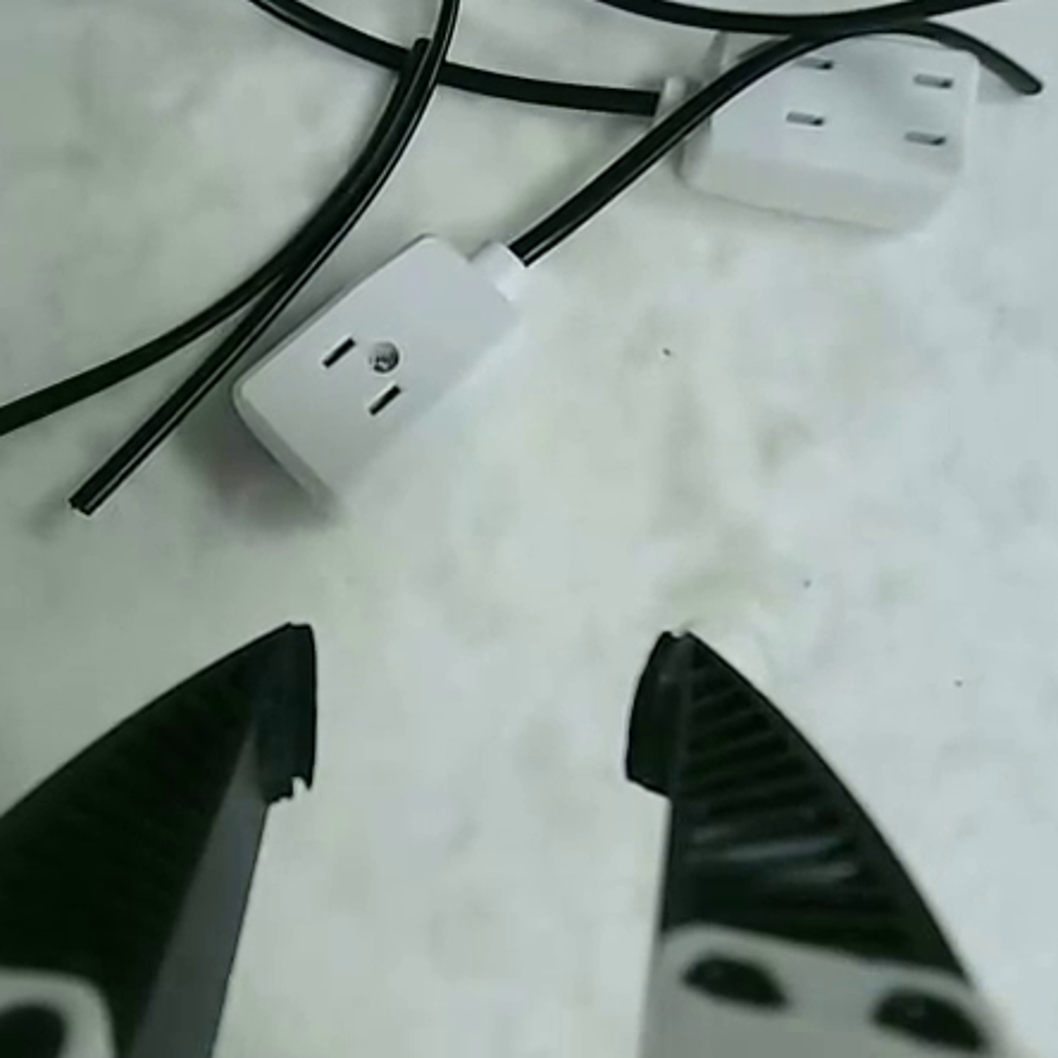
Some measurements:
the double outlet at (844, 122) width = 42 millimetres
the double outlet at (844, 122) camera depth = 197 millimetres
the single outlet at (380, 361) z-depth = 187 millimetres
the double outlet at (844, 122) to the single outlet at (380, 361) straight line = 96 millimetres
